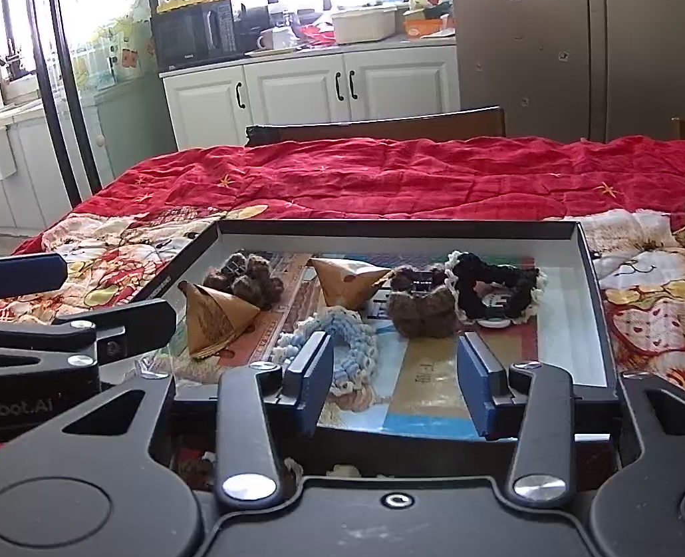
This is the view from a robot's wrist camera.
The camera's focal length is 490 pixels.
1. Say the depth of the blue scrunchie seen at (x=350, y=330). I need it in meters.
0.316
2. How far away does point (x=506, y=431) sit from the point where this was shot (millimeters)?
96
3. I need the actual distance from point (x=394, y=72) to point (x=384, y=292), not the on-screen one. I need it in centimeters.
158.6
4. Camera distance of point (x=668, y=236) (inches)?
14.7
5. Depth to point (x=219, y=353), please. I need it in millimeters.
341
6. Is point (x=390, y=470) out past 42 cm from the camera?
Nope
